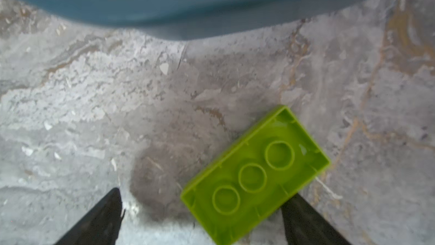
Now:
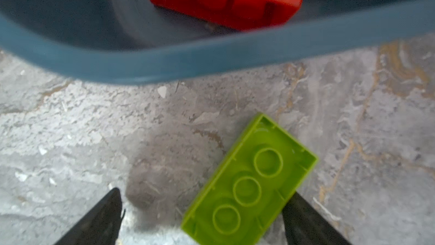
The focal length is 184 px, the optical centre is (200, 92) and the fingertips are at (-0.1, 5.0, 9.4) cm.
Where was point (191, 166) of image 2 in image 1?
[192, 142]
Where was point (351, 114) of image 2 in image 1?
[356, 92]
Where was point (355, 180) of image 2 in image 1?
[358, 159]
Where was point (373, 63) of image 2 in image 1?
[379, 40]
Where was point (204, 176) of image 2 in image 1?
[205, 153]
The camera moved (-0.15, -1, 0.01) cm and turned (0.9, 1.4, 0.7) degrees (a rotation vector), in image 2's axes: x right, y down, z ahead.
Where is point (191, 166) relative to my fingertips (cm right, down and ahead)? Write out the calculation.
Same point in image 1: (192, 142)
Lens distortion: small, but non-square pixels can throw off triangulation
Depth ≈ 10.0 cm
Right of the camera ≈ -0.5 cm
Down from the camera ≈ 3.7 cm
From the fingertips = (right, down, depth) − fingertips = (-0.5, 3.7, 10.0) − (-0.1, 5.0, 9.4) = (-0.4, -1.3, 0.6) cm
Between the fingers? maybe
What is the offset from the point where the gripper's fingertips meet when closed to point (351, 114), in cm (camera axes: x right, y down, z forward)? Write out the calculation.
Same point in image 1: (356, 92)
Lens distortion: small
Corrected for the turn = (356, 92) rotated by (-0.9, -1.4, -0.7) degrees = (348, 93)
Parallax in y = 93 − 114 = -21 px
Pixels from centre = 93 − 92 = 1 px
Depth = (focal length × move down − pixels from centre × move ahead) / parallax = (184 × (-1) − 1 × 0.01) / (-21) = (-184 − 0.01) / (-21) = -184.01 / (-21) = 8.8 cm
Right of the camera = (x − centre x) × depth / focal length = (351 − 200) × 8.8 / 184 = 7.2 cm
Down from the camera = (y − centre y) × depth / focal length = (114 − 92) × 8.8 / 184 = 1.1 cm
From the fingertips = (right, down, depth) − fingertips = (7.2, 1.1, 8.8) − (-0.1, 5.0, 9.4) = (7.3, -3.9, -0.6) cm
Between the fingers? no
